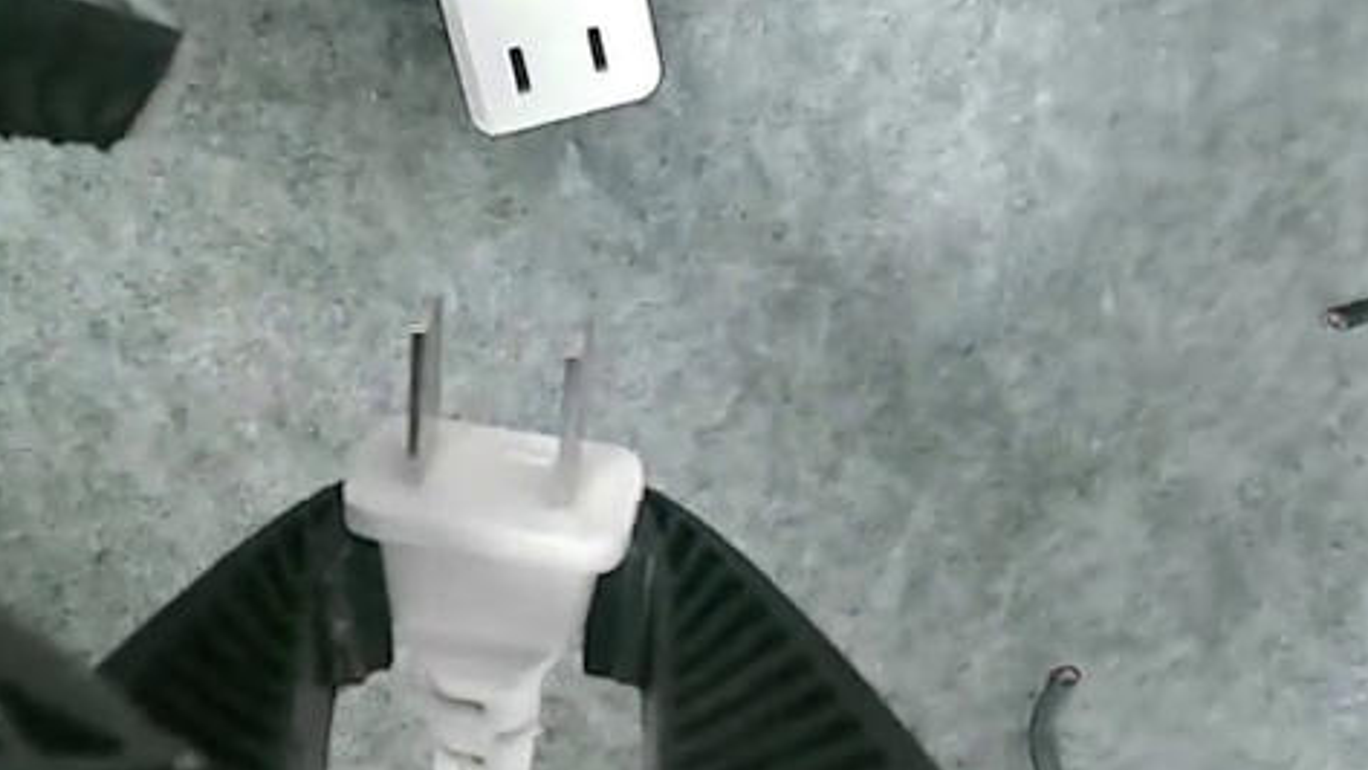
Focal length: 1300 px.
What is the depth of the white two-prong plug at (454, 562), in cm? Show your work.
Actual span ~ 2.5 cm
Endpoints: (344, 515), (586, 619)
Span in the image = sqrt((586 - 344)**2 + (619 - 515)**2) = 263 px
Depth = focal length * actual span / span in the image = 1300 * 2.5 / 263 = 12.4 cm
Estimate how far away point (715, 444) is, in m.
0.246
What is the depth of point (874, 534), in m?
0.257
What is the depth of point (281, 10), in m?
0.210
